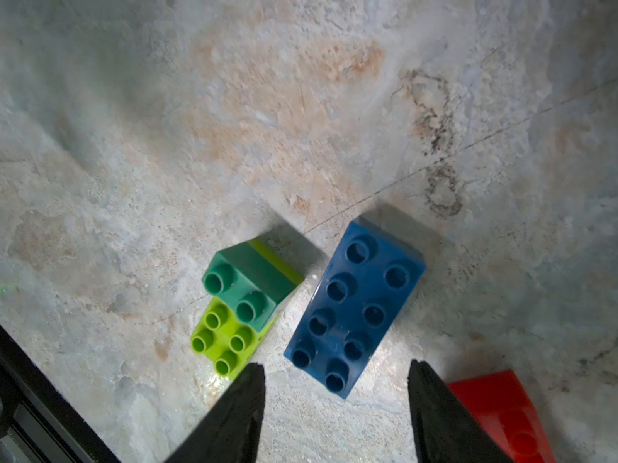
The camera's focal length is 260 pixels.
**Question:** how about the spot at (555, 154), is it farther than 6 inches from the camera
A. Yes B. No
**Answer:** B

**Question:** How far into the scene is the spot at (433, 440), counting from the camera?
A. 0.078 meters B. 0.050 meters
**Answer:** A

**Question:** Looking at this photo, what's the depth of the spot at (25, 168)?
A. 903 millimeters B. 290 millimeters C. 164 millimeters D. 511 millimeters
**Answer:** C

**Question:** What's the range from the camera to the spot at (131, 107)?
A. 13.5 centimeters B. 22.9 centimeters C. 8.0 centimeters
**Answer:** A

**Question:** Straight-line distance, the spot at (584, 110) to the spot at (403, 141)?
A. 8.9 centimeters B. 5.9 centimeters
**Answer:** B

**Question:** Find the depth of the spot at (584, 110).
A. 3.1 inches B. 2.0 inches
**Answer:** A

